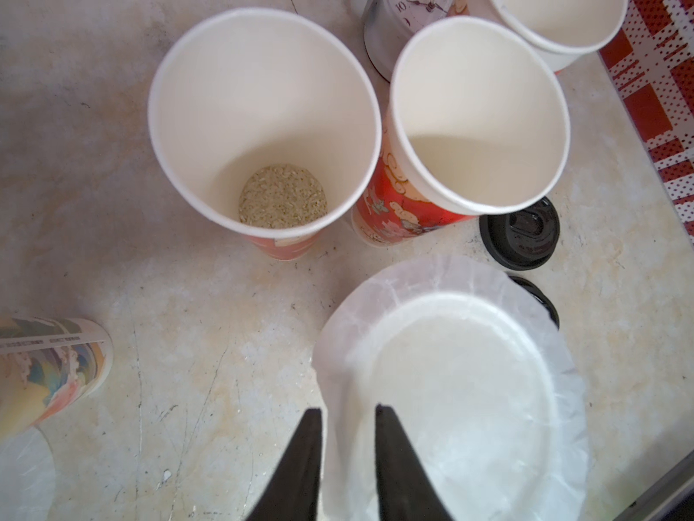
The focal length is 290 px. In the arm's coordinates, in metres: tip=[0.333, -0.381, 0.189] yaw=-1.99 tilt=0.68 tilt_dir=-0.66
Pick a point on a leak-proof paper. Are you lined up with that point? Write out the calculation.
Leak-proof paper: at (456, 383)
Going straight down, the gripper lands at: (342, 416)
Gap right in the picture ≈ 0.043 m
Gap up in the picture ≈ 0.008 m
Picture right, in the arm's axes = (cos(yaw), sin(yaw)) = (cos(-1.99), sin(-1.99)) = (-0.407, -0.913)
Picture up, in the arm's axes = (-sin(yaw), cos(yaw)) = (0.913, -0.407)
Move = gap right * picture right + gap up * picture up = 0.043 * (-0.407, -0.913) + 0.008 * (0.913, -0.407) = (-0.010, -0.043) m
New position = tip + move = (0.333, -0.381) + (-0.010, -0.043) = (0.323, -0.424) m
Length of the move = sqrt((-0.010)^2 + (-0.043)^2) = 0.044 m
Lined up (within 0.02 m)? 0.044 >= 0.02, so no
